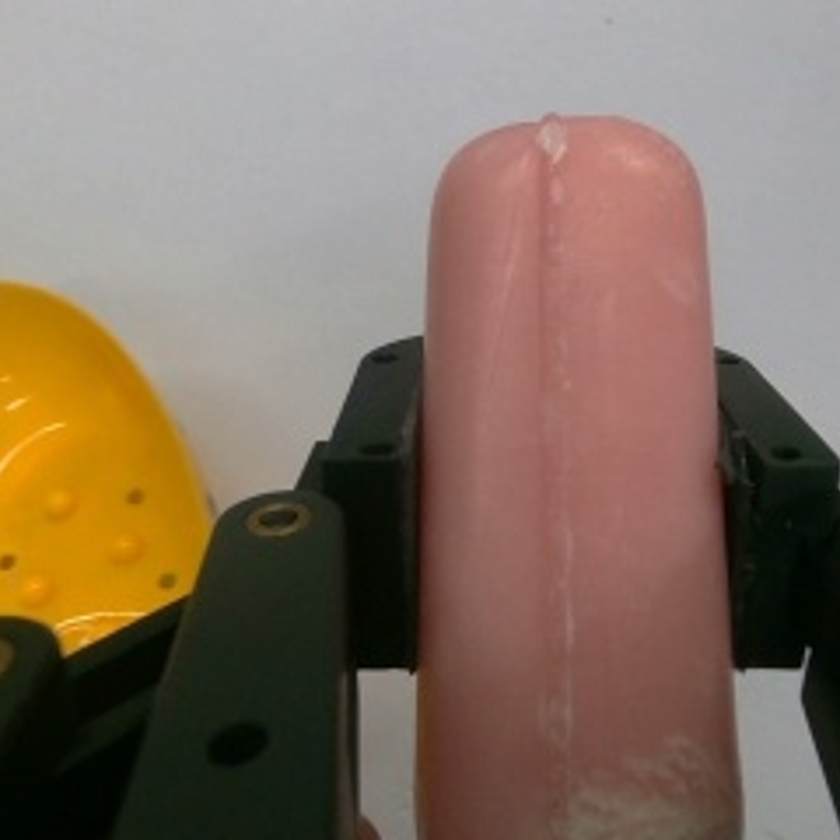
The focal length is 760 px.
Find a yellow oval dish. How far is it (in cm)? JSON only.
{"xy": [8, 498], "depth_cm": 18.2}
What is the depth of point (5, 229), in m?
0.243
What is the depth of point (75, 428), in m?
0.188
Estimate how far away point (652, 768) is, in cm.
6.9
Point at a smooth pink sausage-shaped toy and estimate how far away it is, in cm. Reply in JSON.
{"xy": [575, 649], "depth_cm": 7.2}
